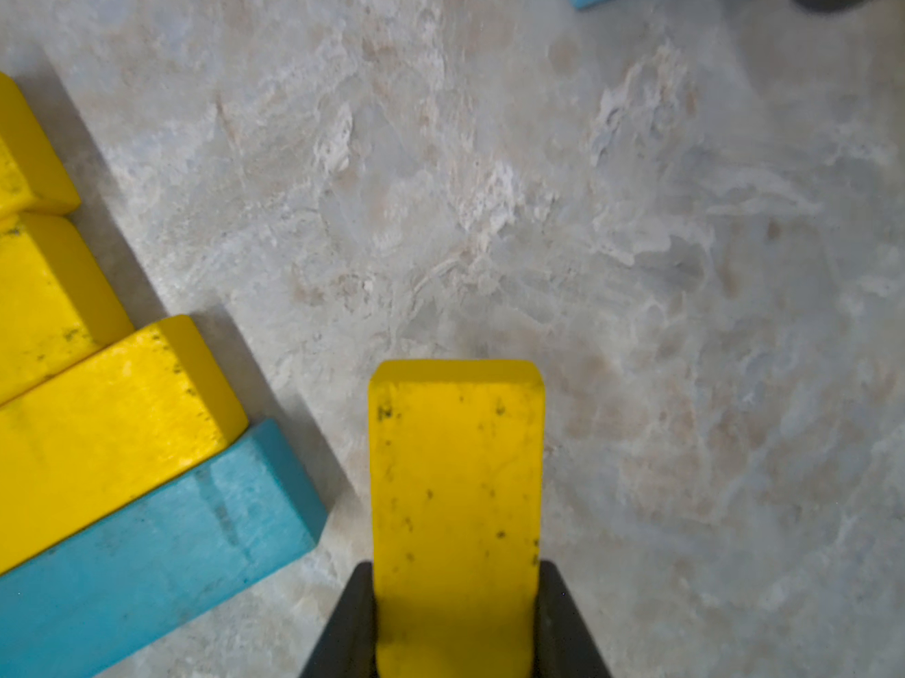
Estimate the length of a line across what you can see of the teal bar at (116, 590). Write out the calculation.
True span ≈ 2.9 cm
Edges: (82, 531), (148, 644)
Span in the image = √((148 − 82)² + (644 − 531)²) = 131 px
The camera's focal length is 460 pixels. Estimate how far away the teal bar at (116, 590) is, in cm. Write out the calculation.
Distance from the camera = focal length × true span ÷ span in the image = 460 × 2.9 ÷ 131 = 10.2 cm
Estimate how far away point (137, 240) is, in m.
0.109
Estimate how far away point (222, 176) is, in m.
0.110
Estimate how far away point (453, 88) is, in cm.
11.3
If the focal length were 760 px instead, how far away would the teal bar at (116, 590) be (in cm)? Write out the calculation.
Distance from the camera = focal length × true span ÷ span in the image = 760 × 2.9 ÷ 131 = 16.8 cm
